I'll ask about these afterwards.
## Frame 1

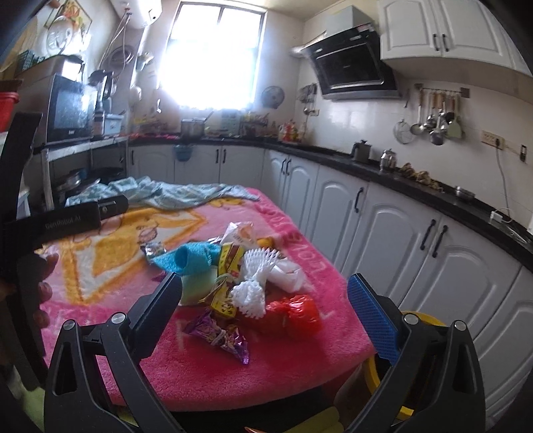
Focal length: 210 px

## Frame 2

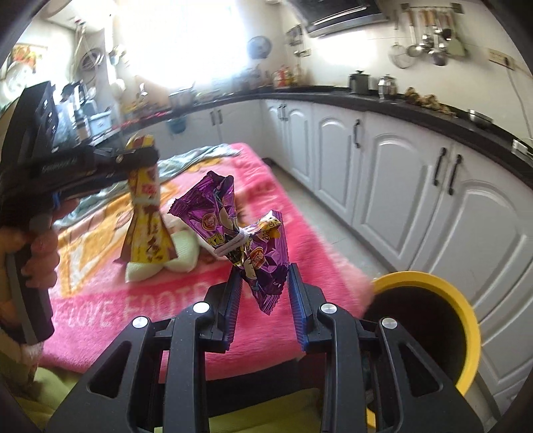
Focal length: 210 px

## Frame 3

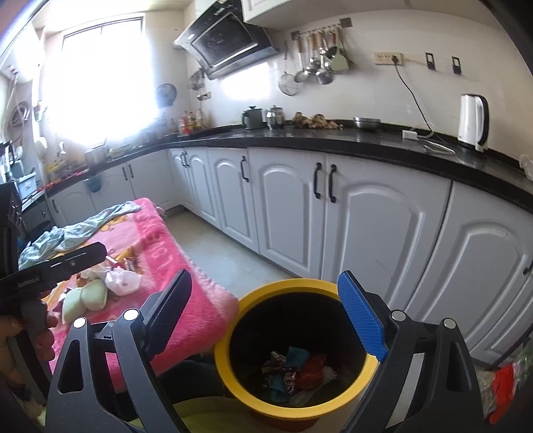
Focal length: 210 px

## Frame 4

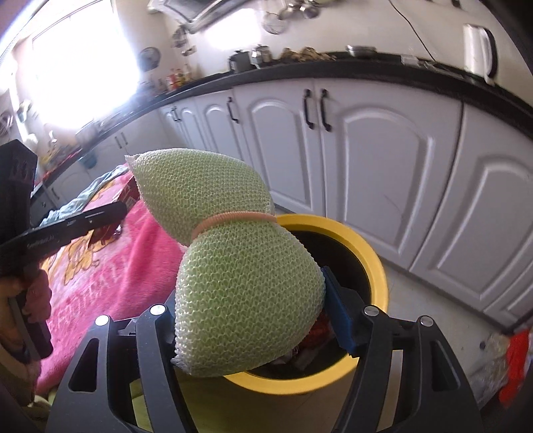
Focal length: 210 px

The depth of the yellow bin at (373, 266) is 24.3 centimetres.
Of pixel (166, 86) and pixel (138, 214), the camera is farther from pixel (166, 86).
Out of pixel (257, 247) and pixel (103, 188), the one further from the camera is pixel (103, 188).
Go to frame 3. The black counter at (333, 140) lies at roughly 54.1 centimetres from the camera.
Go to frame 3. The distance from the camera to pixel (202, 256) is 135.3 centimetres.
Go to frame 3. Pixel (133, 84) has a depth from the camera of 159.6 centimetres.
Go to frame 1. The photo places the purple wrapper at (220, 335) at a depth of 21.5 centimetres.
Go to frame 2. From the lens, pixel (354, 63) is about 109.4 centimetres away.
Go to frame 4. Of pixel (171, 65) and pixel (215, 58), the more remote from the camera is pixel (171, 65).
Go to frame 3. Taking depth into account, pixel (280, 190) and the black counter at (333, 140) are 33.9 centimetres apart.
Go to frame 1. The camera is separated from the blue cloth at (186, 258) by 26.5 centimetres.
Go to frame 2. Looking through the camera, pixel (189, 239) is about 31.8 centimetres away.
